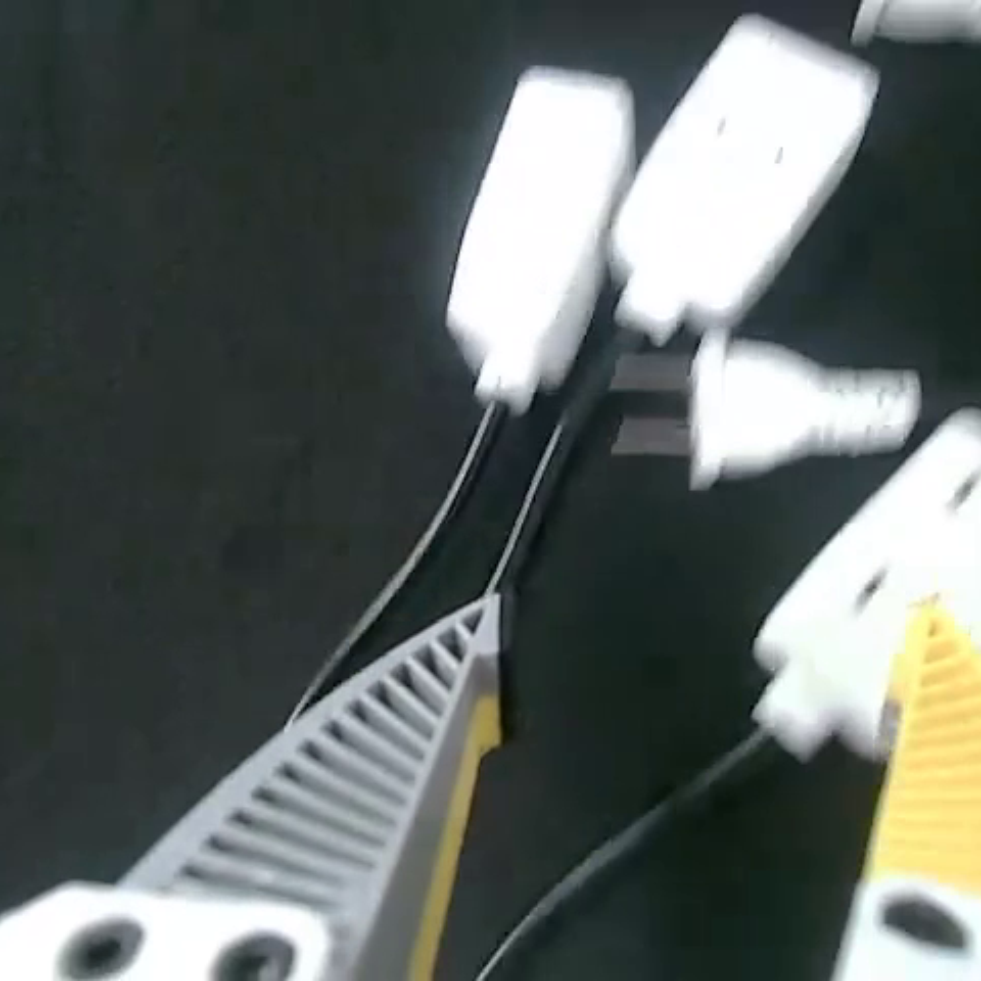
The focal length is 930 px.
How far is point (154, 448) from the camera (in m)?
0.185
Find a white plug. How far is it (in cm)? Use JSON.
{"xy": [530, 266], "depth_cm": 16.0}
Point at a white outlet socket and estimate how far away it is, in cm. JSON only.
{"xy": [979, 530], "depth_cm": 15.1}
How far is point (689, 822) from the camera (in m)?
0.158
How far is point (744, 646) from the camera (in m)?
0.164
